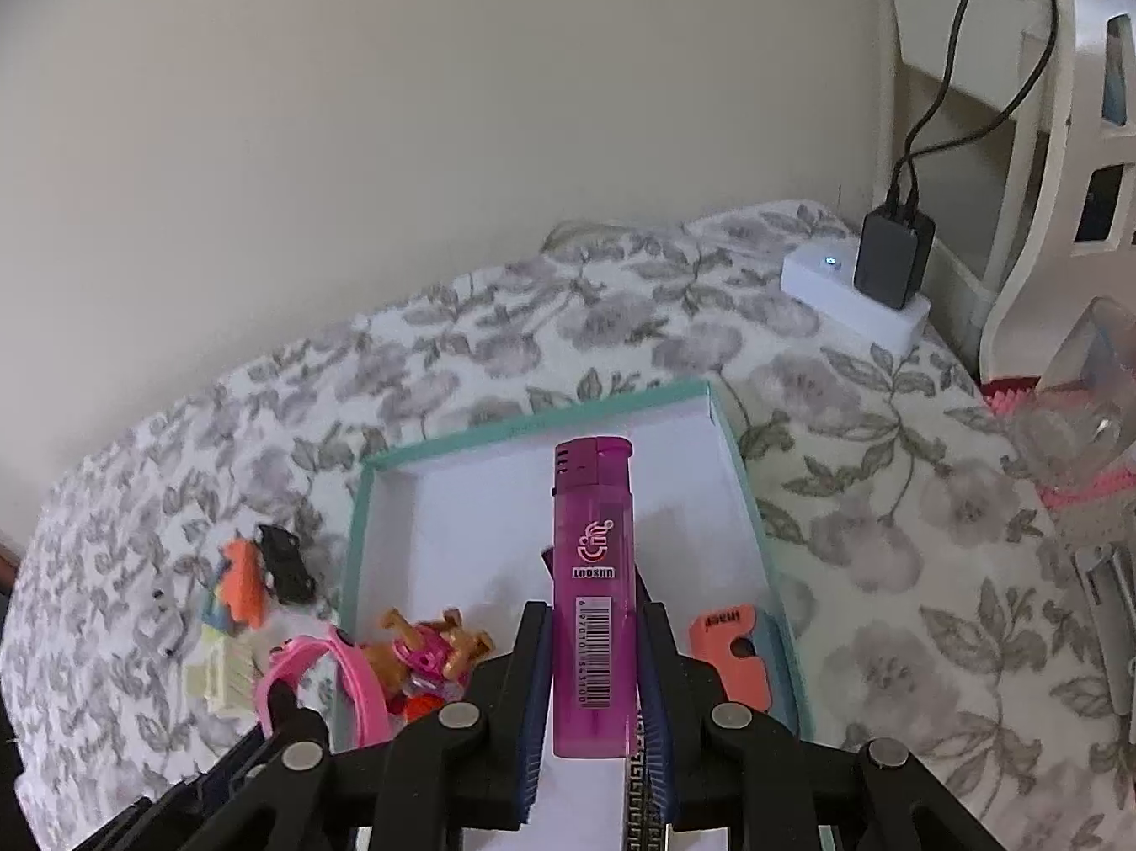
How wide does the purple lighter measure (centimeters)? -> ~2.0 cm.
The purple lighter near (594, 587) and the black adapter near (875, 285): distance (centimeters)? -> ~31.1 cm.
